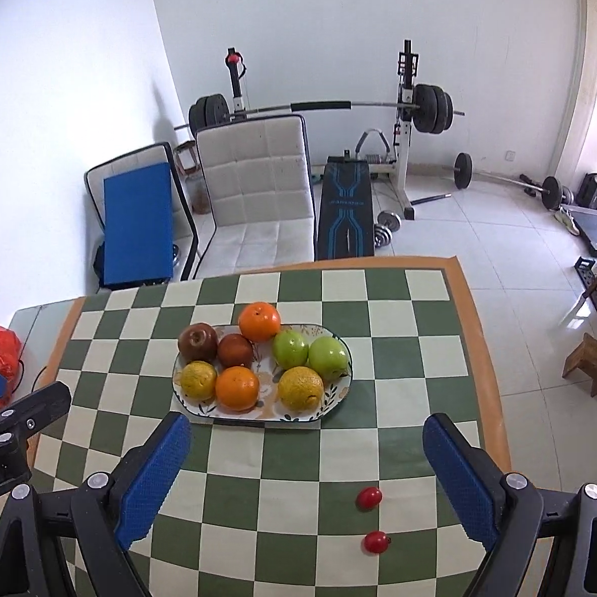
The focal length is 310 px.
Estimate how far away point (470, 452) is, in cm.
8.2
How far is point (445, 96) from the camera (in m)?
1.23
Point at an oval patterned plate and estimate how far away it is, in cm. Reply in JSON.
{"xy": [267, 370], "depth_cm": 47.5}
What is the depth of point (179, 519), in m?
0.36
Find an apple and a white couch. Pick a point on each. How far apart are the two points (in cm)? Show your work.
Apple: at (197, 343), depth ~ 44.2 cm
White couch: at (256, 166), depth ~ 101.0 cm
Gap across the image ~ 61.6 cm
Depth gap = 101.0 - 44.2 = 56.8 cm
Distance = sqrt(gap across the image**2 + depth gap**2) = sqrt(61.6**2 + 56.8**2) = 83.8 cm
